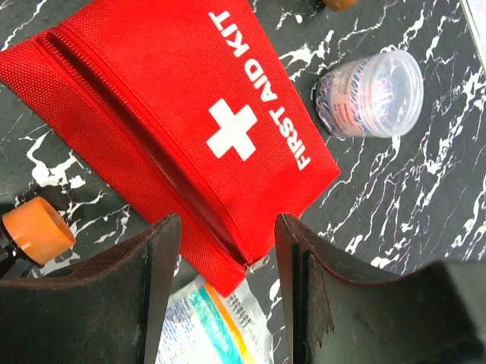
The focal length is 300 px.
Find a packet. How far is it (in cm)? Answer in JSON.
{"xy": [211, 329], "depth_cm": 20.0}
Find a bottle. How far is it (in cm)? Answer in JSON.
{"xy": [36, 234], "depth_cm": 12.8}
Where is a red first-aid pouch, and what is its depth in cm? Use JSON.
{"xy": [171, 94], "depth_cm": 15.0}
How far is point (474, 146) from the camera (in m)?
0.384
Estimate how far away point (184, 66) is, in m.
0.153
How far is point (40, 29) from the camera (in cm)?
14.4
